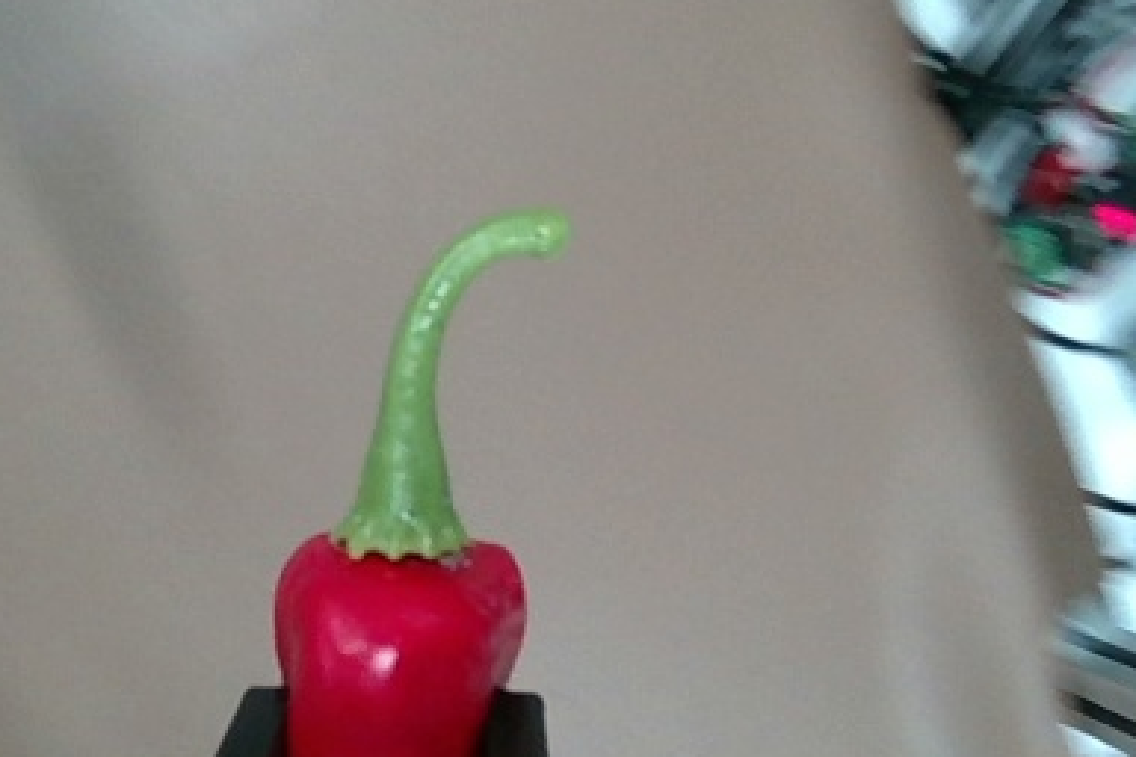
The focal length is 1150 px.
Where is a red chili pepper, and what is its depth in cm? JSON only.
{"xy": [397, 610], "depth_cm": 14.6}
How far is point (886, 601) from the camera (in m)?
0.524
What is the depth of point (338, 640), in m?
0.145
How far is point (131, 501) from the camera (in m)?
0.469
